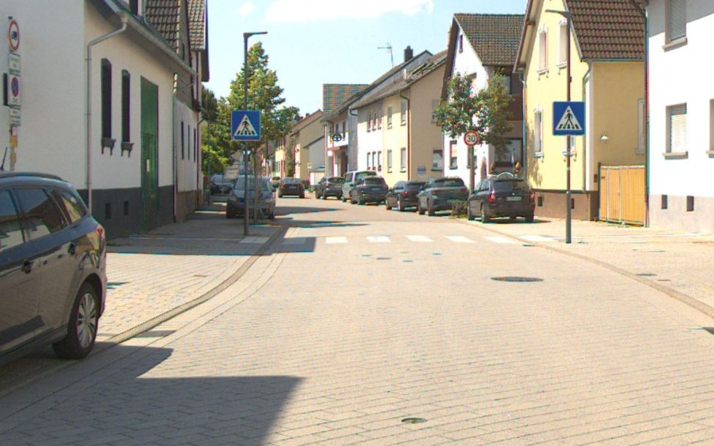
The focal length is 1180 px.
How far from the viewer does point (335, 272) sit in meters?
18.4

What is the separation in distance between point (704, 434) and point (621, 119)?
107ft

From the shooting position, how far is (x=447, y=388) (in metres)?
8.40

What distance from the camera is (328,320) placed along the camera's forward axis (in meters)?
12.7

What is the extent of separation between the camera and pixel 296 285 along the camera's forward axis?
16.7 meters

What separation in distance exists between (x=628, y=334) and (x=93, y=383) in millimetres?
4957

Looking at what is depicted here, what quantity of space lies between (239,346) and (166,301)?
427 centimetres

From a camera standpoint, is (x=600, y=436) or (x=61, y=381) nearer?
(x=600, y=436)

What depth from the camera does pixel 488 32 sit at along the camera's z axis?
55.0 metres

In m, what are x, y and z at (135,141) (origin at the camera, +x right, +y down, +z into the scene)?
(-5.59, -1.99, 30.90)

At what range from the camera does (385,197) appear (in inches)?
2775

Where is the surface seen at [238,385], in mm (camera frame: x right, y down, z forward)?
(-862, 1143, 8922)

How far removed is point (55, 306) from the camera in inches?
370

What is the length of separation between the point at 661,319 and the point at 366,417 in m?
5.77

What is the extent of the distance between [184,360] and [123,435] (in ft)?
9.96

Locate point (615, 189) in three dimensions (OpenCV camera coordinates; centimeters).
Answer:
(824, -101, 3706)

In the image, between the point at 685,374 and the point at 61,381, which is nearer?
the point at 685,374

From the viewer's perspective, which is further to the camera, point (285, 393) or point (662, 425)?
point (285, 393)

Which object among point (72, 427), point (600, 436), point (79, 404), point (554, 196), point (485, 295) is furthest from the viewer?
point (554, 196)

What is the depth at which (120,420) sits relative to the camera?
7.76 meters

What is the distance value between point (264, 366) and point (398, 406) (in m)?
2.25

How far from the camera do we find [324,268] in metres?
19.3

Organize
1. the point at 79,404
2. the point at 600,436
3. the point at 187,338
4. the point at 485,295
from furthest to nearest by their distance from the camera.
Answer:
the point at 485,295, the point at 187,338, the point at 79,404, the point at 600,436
